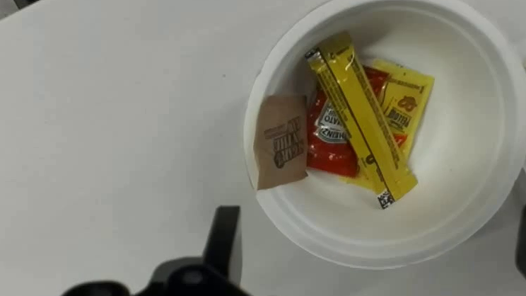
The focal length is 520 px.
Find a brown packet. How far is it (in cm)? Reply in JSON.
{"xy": [280, 144], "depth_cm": 28.0}
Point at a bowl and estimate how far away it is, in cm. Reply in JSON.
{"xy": [469, 132], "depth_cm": 31.0}
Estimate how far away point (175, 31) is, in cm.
30.6
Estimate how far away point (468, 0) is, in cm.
31.0
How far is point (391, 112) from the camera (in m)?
0.314
